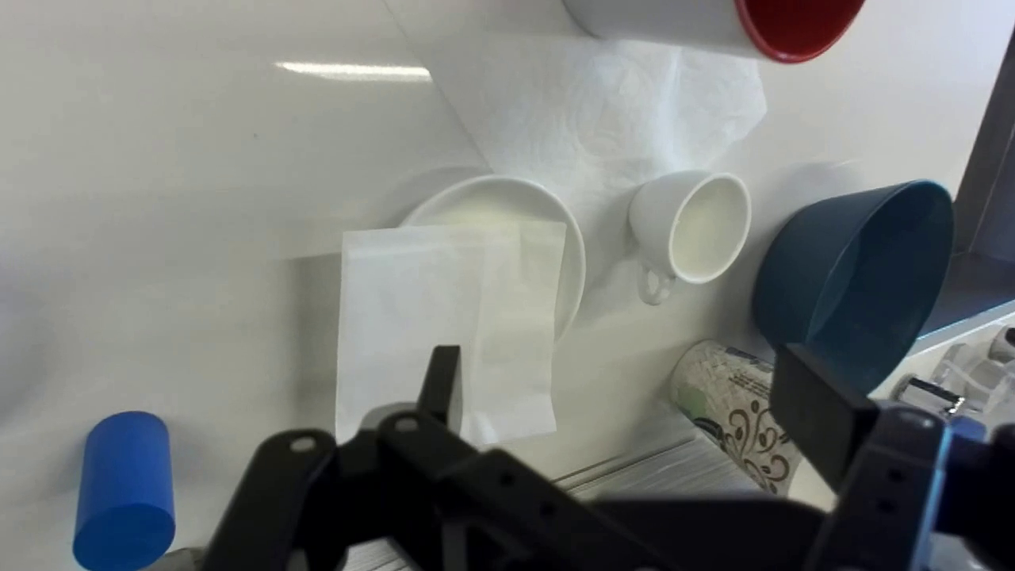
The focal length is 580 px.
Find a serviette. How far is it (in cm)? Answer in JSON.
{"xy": [411, 300], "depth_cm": 28.3}
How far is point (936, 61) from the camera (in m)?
0.454
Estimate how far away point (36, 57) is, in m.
0.189
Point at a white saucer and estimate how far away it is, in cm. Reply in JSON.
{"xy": [573, 262], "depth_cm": 31.8}
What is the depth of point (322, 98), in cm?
23.6
